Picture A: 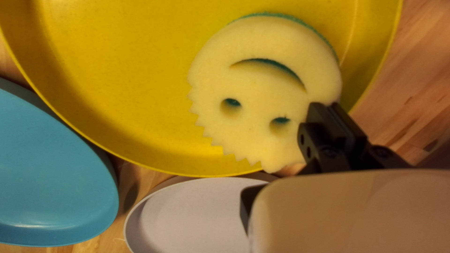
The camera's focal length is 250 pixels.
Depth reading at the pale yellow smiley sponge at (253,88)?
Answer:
It's about 15.6 centimetres away.
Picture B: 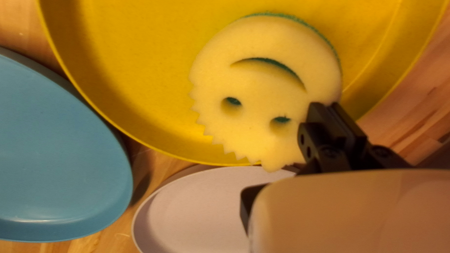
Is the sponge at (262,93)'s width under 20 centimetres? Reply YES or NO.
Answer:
YES
